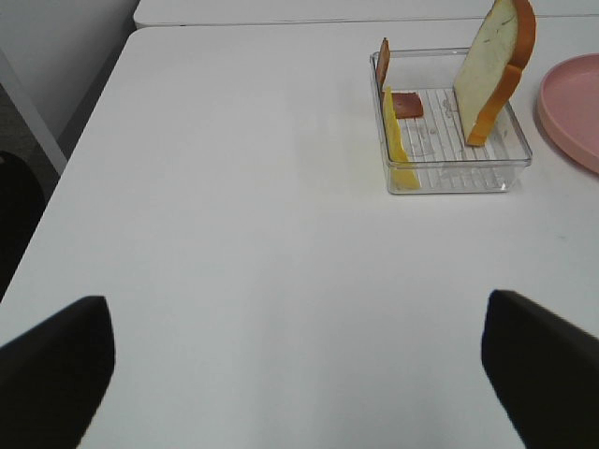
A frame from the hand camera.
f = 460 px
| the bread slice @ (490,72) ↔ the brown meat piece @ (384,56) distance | 4.3 in. |
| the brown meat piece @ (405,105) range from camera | 21.6 in. |
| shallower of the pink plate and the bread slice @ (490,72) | The bread slice. |
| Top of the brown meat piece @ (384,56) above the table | 3.2 in. |
